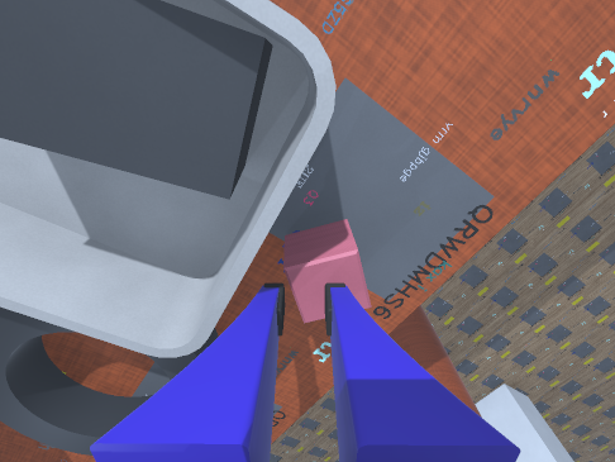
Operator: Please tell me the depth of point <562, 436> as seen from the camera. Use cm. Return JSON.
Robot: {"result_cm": 151.1}
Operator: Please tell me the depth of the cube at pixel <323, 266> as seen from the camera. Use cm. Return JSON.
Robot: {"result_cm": 11.8}
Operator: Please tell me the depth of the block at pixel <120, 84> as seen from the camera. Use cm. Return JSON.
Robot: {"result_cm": 7.9}
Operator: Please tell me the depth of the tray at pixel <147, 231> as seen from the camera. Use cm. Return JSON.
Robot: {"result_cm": 13.6}
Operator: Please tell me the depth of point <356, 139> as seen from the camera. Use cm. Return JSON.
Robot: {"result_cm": 12.6}
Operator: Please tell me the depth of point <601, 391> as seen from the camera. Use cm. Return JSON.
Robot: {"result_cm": 137.0}
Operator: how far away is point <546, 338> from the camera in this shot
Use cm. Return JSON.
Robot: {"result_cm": 121.1}
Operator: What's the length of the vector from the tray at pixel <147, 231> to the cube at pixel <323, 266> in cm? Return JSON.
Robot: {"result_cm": 7.8}
